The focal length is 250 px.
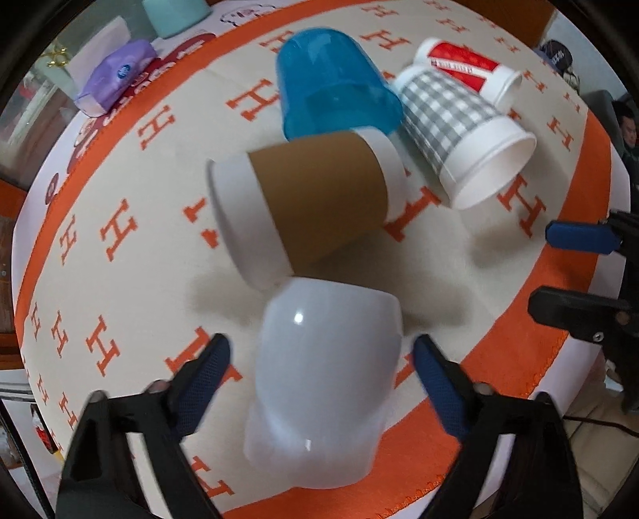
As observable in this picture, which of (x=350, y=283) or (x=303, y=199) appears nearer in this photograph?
(x=303, y=199)

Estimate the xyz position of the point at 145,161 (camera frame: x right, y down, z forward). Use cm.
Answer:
(-16.2, -10.3, 17.2)

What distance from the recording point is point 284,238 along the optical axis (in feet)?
0.30

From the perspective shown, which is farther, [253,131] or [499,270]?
[253,131]

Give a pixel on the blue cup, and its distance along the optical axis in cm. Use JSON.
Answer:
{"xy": [332, 80], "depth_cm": 9.7}

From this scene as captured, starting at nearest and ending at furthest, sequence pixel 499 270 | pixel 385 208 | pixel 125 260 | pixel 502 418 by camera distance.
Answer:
pixel 502 418 → pixel 385 208 → pixel 499 270 → pixel 125 260

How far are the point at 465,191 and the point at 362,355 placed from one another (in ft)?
0.40

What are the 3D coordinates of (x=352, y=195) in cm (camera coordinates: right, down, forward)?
(1.4, -3.0, 9.4)

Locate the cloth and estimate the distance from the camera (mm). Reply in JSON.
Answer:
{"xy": [132, 256], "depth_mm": 157}

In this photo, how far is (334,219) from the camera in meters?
0.10

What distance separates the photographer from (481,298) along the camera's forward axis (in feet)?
0.43

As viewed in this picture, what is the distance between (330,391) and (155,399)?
62 mm

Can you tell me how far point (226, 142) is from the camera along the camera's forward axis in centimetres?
16.4

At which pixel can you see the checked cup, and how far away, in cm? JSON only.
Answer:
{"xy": [459, 120], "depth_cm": 9.1}

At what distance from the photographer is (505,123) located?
7.9cm

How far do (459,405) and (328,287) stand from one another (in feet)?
0.21

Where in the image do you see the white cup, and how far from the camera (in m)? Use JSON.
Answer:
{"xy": [324, 383], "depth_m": 0.082}

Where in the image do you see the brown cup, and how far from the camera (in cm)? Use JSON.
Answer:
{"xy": [316, 208], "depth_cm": 9.1}

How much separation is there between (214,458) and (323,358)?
0.14 meters

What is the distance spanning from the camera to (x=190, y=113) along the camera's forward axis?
175mm

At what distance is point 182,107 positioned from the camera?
7.03 inches

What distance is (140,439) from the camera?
5.27 inches
